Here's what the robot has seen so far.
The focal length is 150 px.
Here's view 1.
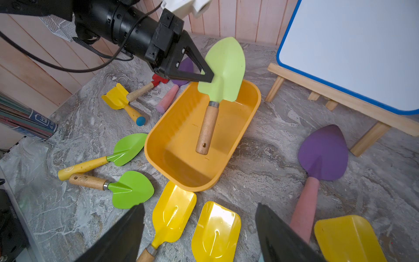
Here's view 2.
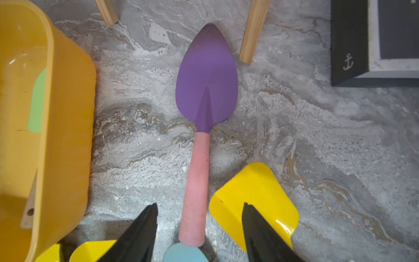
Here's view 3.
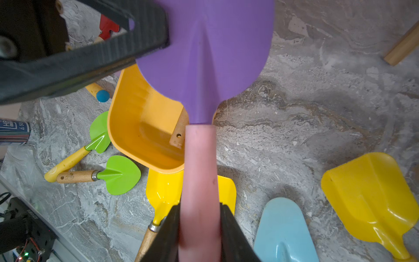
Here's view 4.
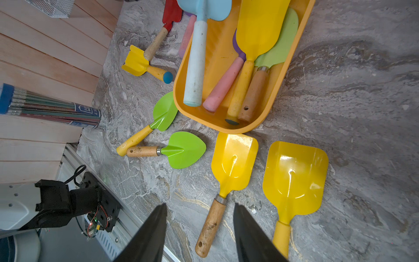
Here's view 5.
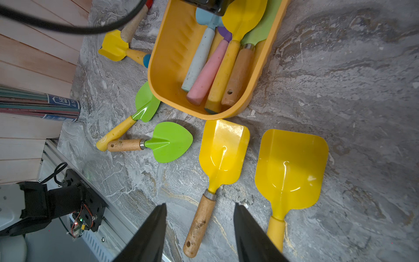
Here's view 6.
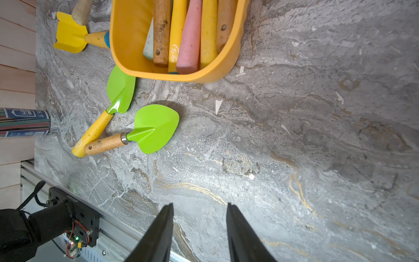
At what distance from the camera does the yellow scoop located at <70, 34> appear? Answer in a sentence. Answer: Measured from the camera, the yellow scoop located at <70, 34> is 12.3 in away.
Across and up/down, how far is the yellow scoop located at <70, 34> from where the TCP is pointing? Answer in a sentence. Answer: The sideways and vertical offset from the gripper's axis to the yellow scoop located at <70, 34> is 11.1 in left and 4.7 in up.
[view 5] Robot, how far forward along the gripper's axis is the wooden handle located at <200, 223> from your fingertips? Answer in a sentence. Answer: The approach depth from the fingertips to the wooden handle located at <200, 223> is about 2.7 in.
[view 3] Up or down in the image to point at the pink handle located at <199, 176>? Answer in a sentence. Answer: As shown by the wrist cam, the gripper reaches the pink handle located at <199, 176> in aim by moving up.
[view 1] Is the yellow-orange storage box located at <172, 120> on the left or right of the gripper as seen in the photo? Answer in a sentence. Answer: The side of the gripper that the yellow-orange storage box located at <172, 120> is on is the left.
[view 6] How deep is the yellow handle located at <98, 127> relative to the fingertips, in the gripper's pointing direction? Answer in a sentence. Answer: Along the tool axis, the yellow handle located at <98, 127> sits beyond the tool tip by 7.2 in.
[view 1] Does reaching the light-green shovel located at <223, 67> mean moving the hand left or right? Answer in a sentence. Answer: Horizontally, the light-green shovel located at <223, 67> is offset from the gripper to the right.
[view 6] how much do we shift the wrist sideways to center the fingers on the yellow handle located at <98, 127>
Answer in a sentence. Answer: Lining my fingers up with the yellow handle located at <98, 127> takes a sideways move of 7.7 in left.
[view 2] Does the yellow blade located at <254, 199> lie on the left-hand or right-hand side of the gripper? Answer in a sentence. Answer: To line up with the yellow blade located at <254, 199>, the gripper must shift right.
